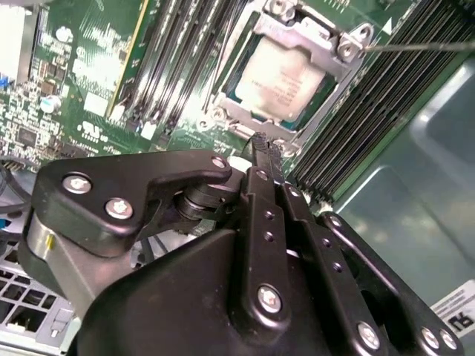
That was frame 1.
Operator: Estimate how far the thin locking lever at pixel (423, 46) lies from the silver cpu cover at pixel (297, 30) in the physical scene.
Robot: approx. 5.9 cm
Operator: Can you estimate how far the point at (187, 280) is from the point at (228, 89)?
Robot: approx. 13.6 cm
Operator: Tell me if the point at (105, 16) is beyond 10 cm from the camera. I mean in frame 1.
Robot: yes
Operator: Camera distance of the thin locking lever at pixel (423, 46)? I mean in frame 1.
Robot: approx. 12.8 cm
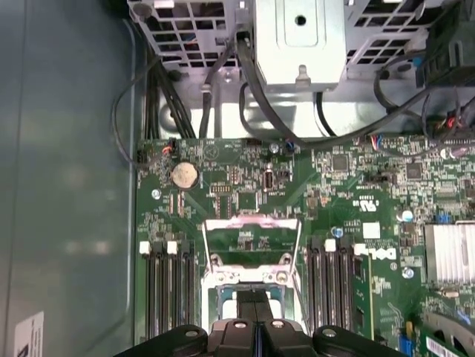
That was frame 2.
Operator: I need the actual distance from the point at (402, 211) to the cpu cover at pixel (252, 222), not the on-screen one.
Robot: approx. 11.7 cm
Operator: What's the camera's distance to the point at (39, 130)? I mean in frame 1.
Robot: approx. 19.7 cm
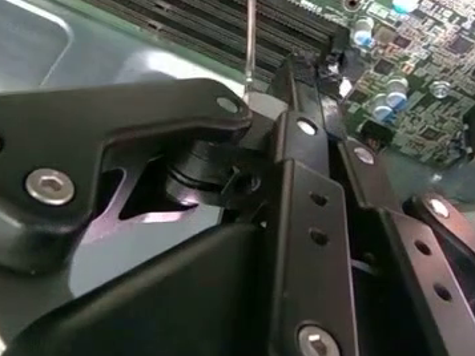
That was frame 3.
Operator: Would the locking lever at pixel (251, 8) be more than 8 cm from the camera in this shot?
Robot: yes
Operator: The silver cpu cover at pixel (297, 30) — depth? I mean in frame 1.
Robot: approx. 15.1 cm
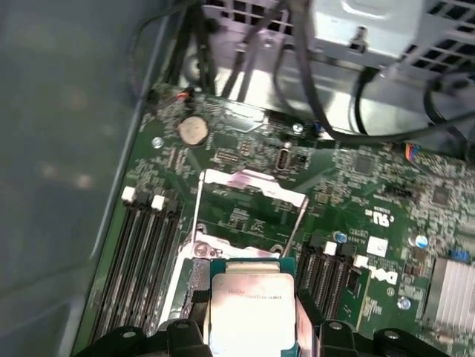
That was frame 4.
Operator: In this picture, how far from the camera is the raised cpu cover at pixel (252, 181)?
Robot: approx. 20.8 cm
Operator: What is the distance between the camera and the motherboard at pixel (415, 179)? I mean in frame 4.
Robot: approx. 20.7 cm
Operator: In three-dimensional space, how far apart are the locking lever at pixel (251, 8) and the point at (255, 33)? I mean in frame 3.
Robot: approx. 1.3 cm
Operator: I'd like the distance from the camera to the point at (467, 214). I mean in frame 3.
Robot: approx. 18.4 cm
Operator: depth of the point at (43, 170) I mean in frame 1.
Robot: approx. 7.0 cm
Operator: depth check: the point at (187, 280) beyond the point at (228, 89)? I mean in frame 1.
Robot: no
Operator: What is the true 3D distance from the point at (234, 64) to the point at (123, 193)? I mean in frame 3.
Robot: approx. 12.4 cm
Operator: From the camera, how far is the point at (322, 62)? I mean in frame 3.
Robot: approx. 19.2 cm
